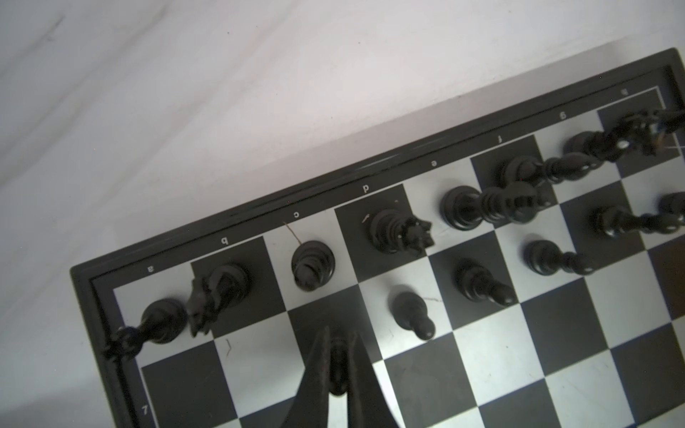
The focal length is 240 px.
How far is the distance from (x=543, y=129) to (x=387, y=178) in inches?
3.28

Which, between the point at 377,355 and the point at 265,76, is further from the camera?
the point at 265,76

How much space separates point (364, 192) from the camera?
116 mm

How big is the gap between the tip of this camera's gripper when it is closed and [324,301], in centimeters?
2.3

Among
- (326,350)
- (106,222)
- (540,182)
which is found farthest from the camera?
(106,222)

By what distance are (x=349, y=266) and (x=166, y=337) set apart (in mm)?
85

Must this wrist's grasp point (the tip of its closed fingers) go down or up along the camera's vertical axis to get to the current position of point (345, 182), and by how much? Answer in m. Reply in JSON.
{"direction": "up", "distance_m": 0.063}

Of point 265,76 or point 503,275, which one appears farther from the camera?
point 265,76

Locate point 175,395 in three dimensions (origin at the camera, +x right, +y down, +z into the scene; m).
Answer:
(-0.075, 0.081, 0.110)

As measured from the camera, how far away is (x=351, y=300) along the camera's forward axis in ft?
0.375

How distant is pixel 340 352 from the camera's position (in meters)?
0.089

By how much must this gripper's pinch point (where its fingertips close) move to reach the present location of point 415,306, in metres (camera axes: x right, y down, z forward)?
(0.035, -0.010, 0.012)

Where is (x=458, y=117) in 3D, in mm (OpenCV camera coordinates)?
(70, -50, 141)

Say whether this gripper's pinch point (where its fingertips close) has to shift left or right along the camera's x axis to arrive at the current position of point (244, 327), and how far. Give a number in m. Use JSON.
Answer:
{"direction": "left", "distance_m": 0.043}

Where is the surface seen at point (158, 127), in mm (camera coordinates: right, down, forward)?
(-101, -42, 135)

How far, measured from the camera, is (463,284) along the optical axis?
0.112 m

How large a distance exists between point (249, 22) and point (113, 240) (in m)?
0.137

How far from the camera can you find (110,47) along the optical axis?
0.444 feet

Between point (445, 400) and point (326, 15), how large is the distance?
201 millimetres

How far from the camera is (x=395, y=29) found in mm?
141

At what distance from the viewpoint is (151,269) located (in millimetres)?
112

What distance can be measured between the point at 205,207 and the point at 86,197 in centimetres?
6.4

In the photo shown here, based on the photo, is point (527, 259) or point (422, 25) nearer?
point (527, 259)

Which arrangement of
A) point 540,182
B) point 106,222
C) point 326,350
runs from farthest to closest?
point 106,222, point 540,182, point 326,350

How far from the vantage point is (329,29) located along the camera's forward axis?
14.0 cm

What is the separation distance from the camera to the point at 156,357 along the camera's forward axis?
11.1 cm

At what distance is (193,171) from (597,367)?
22.8 centimetres
